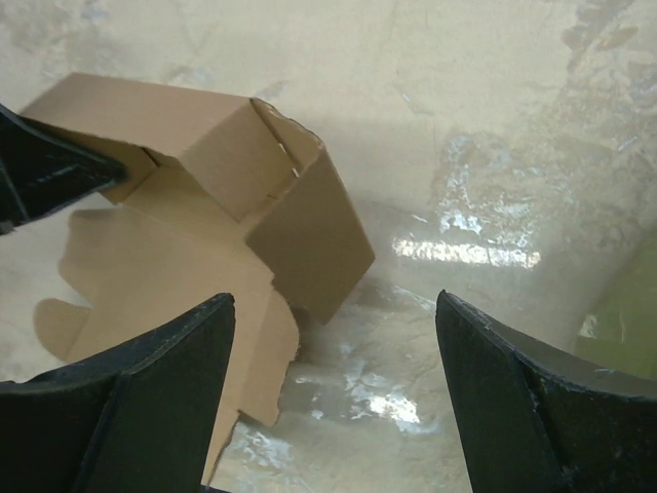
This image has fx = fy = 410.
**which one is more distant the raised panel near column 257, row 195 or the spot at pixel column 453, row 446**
spot at pixel column 453, row 446

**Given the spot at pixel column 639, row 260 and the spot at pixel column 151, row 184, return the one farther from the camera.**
spot at pixel column 151, row 184

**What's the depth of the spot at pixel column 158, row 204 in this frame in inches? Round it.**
13

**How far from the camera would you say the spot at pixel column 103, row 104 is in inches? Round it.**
9

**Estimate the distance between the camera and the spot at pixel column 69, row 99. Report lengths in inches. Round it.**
10

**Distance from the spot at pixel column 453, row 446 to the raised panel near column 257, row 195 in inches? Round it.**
9

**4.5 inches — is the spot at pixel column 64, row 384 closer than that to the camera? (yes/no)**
Yes.

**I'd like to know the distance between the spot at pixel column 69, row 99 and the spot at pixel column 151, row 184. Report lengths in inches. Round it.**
4

